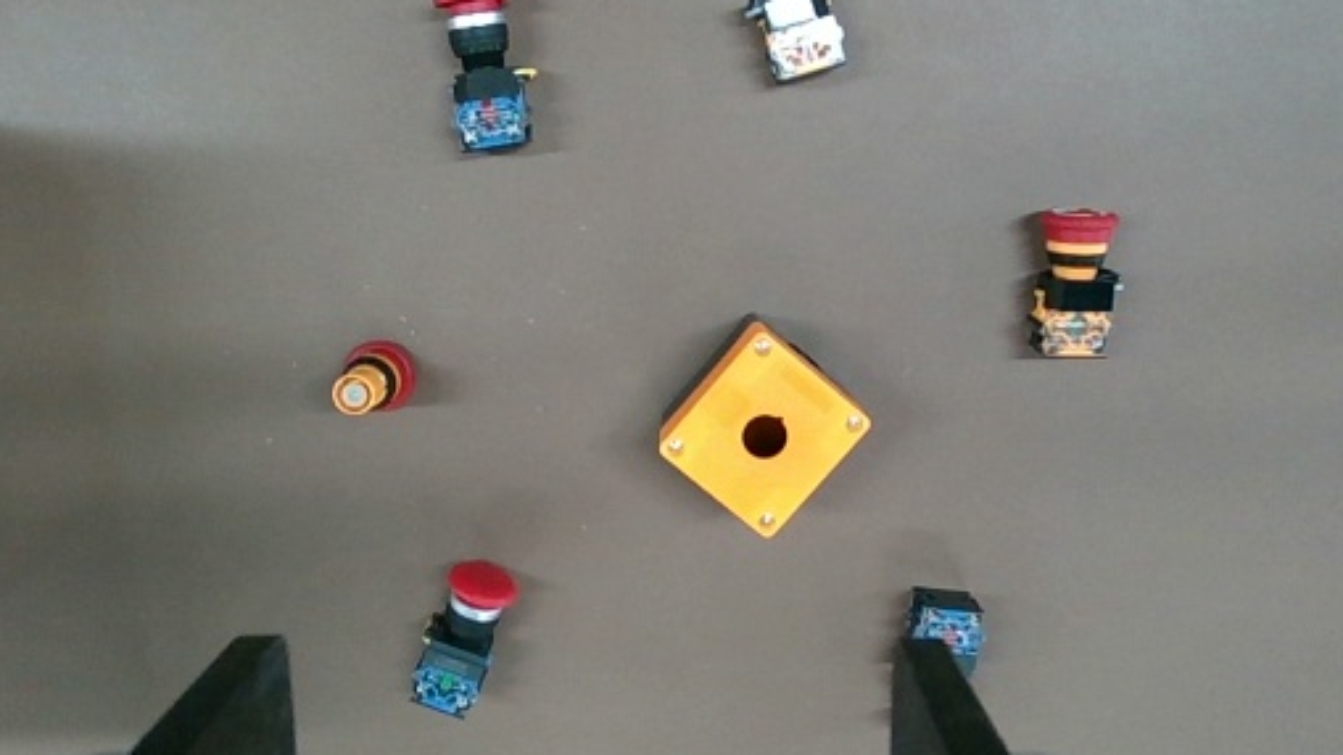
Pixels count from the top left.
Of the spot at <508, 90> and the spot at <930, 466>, the spot at <930, 466> is lower.
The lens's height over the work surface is 21 inches.
